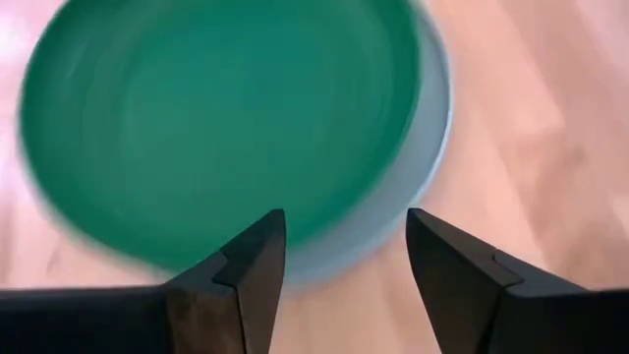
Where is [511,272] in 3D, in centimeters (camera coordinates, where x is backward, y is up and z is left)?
(-6.5, -1.9, -4.0)

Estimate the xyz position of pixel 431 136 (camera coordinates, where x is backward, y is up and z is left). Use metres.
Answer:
(-0.198, 0.026, -0.073)

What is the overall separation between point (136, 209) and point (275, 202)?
0.293ft

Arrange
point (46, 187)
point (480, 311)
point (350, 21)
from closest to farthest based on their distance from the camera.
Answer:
point (480, 311) < point (46, 187) < point (350, 21)

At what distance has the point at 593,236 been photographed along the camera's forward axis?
190 mm

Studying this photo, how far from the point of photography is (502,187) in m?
0.203

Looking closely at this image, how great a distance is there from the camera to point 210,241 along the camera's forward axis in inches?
7.55

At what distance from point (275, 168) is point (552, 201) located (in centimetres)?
17.5

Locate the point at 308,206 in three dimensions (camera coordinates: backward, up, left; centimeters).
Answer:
(-19.4, -1.7, 0.4)

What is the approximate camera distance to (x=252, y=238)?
81 mm

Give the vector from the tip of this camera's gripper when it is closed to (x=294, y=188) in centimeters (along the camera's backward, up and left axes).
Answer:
(-9.1, 1.2, 2.3)

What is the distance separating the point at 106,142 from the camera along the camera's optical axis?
21.8 centimetres

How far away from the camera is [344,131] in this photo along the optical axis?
0.687 feet

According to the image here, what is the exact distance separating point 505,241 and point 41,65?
0.319 m

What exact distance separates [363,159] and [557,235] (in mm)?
127

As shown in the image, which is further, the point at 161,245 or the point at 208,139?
the point at 208,139

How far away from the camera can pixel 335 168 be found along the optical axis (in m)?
0.201

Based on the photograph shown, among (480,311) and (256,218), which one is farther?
(256,218)

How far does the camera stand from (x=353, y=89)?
0.708 ft

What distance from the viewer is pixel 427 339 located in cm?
18.4

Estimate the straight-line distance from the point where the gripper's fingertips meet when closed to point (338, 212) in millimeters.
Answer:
83

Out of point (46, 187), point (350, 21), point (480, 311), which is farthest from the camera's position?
point (350, 21)

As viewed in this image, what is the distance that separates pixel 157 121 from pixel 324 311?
0.564 feet

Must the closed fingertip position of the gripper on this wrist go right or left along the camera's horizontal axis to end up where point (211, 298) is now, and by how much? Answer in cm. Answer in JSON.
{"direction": "left", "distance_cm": 2.6}

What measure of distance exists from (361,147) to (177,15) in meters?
0.183

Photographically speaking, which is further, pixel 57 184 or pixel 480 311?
pixel 57 184

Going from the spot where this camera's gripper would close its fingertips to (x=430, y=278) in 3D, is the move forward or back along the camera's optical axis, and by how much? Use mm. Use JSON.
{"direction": "back", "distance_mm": 22}
